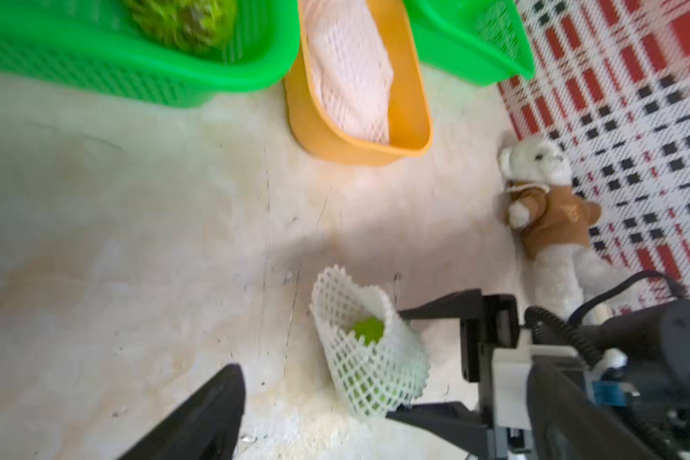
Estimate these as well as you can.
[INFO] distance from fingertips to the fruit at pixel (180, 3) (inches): 10
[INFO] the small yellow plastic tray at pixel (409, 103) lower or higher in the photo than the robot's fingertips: higher
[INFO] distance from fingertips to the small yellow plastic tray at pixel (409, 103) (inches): 13
